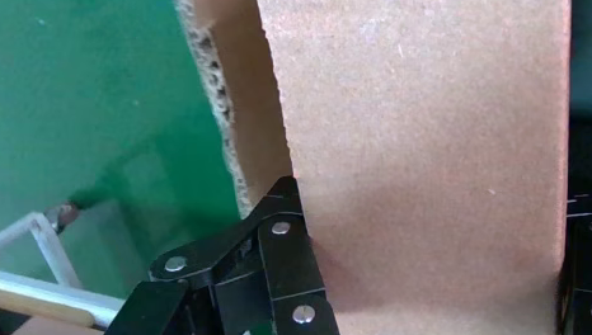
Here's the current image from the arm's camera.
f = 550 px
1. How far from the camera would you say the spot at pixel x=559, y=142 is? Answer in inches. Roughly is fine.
4 inches
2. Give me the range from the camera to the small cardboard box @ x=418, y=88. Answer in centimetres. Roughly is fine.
10 centimetres
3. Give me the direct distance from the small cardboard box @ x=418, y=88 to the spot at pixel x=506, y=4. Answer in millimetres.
23 millimetres
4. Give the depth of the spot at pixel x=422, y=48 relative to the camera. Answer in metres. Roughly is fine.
0.10 metres
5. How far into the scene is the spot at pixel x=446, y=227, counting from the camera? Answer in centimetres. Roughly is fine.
12 centimetres
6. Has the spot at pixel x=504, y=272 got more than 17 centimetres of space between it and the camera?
no
